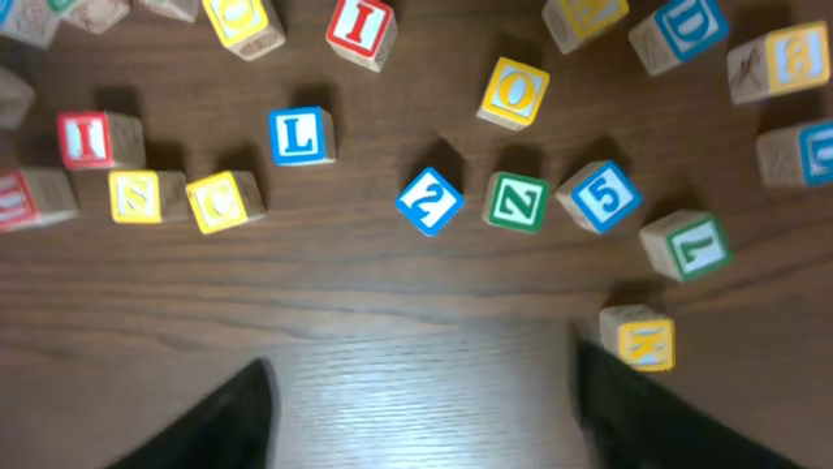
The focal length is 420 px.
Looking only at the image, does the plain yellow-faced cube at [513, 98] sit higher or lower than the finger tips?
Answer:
higher
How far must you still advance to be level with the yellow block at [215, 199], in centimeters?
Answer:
15.8 cm
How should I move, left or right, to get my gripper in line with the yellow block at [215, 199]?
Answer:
left
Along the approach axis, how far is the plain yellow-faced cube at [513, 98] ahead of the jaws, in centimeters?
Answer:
16.9 cm
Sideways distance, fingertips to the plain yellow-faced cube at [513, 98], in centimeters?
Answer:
5.4 cm right
